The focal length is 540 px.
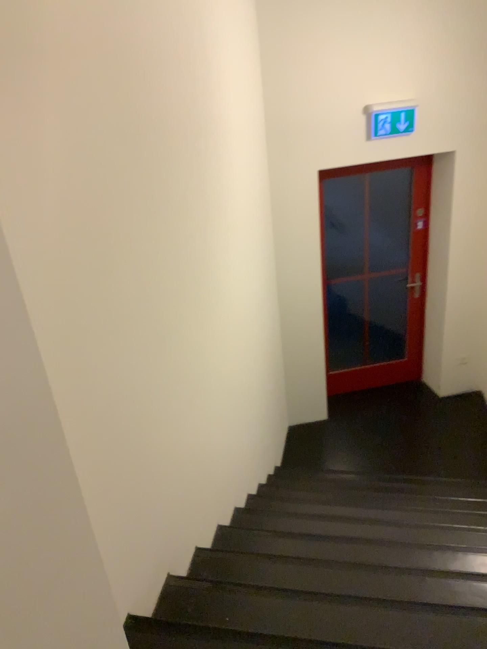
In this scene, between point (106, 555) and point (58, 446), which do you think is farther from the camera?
point (106, 555)

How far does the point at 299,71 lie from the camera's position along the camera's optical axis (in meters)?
3.51

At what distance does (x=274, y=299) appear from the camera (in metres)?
3.97

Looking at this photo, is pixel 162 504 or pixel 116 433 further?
pixel 162 504

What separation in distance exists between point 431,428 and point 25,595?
4.11 meters

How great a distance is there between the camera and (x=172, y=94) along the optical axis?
1.88 m

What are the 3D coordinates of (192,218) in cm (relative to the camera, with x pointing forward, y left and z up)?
(208, 19, 38)

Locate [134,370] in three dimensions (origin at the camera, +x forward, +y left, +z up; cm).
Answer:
(155, 31, -15)

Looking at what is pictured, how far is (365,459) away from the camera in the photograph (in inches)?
159

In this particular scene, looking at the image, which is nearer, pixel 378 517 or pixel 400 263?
pixel 378 517

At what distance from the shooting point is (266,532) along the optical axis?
2.32 metres

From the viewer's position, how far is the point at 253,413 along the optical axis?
3.23 metres

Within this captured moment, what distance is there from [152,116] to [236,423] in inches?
65.8

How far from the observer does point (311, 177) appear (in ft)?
12.4

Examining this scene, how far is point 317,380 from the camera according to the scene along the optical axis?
177 inches

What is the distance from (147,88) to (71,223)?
26.4 inches

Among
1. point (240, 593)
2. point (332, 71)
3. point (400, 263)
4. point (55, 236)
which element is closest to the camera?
point (55, 236)

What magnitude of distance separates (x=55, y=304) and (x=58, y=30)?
0.59 meters

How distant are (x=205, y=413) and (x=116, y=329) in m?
0.93

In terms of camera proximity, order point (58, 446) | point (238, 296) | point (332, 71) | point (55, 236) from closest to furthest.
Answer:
point (58, 446) → point (55, 236) → point (238, 296) → point (332, 71)

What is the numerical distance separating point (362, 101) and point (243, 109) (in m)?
0.99

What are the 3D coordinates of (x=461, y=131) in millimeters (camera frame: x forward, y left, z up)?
(3854, -1561, 1322)

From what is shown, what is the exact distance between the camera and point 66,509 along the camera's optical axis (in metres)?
0.83
